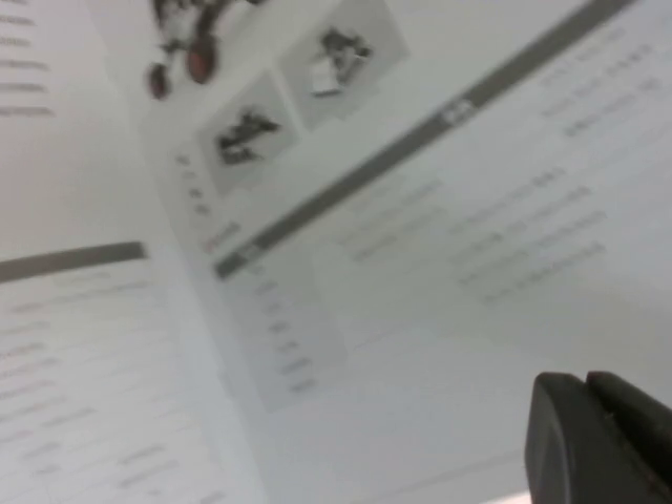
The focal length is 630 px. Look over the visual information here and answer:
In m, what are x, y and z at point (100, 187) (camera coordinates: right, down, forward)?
(-0.100, -0.031, 0.276)

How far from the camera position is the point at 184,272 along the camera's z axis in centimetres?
28.0

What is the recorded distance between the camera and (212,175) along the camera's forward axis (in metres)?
0.279

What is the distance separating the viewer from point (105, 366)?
24.2cm

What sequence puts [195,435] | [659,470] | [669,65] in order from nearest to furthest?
[659,470] → [669,65] → [195,435]

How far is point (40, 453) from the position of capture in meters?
0.216

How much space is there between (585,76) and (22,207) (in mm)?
209

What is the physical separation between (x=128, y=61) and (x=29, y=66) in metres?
0.044

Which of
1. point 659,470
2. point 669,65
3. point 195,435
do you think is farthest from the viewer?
point 195,435

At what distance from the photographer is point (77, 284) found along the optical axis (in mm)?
250

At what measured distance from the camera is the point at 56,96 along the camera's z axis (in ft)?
0.936

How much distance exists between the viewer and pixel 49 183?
0.264 metres

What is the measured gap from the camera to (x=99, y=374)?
0.239 m

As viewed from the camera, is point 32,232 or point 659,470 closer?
point 659,470

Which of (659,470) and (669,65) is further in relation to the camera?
(669,65)

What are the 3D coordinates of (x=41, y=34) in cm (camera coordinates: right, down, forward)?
(-13.5, -10.5, 29.7)

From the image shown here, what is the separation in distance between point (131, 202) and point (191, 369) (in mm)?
79

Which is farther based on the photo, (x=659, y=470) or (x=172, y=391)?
(x=172, y=391)

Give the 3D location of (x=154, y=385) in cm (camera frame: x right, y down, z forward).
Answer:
(-7.0, 5.0, 25.0)

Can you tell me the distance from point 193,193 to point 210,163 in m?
0.016

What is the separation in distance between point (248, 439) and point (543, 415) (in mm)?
179

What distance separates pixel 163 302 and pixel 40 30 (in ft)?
0.471

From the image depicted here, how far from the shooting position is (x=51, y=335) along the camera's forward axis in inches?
9.24
